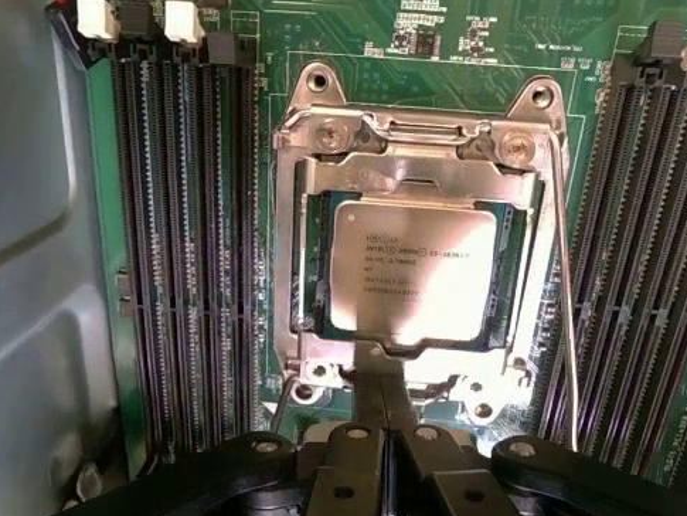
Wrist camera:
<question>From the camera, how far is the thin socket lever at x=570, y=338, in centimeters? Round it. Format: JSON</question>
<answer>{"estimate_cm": 16}</answer>
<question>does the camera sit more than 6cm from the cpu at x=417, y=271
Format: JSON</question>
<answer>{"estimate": true}</answer>
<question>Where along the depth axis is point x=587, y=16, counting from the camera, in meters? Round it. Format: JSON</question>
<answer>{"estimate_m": 0.13}</answer>
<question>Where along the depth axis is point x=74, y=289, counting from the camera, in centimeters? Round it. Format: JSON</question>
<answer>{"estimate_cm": 16}</answer>
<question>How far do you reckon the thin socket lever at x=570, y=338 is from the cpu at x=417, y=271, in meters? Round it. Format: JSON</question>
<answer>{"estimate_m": 0.05}</answer>
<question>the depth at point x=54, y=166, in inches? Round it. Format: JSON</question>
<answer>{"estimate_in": 6}</answer>
